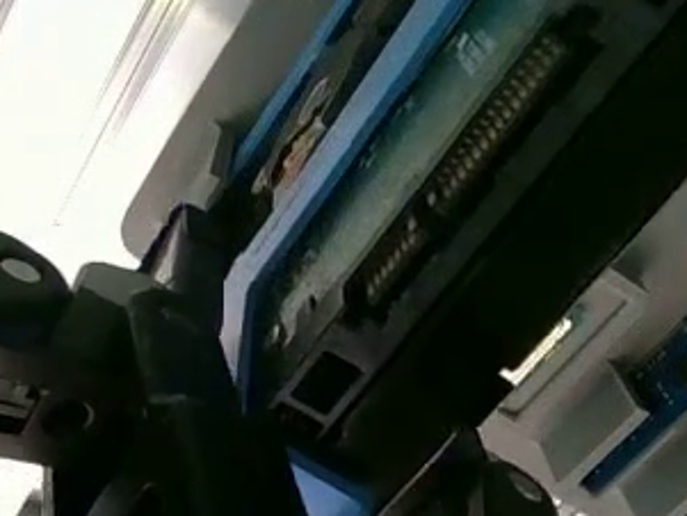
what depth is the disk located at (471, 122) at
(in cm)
10.7 cm
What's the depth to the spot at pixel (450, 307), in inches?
4.2 in
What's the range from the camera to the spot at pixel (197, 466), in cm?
8.7 cm
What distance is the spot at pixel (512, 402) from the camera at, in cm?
27.8 cm
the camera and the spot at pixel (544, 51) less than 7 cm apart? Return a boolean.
false
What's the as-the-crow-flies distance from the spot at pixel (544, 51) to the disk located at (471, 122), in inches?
0.4 in
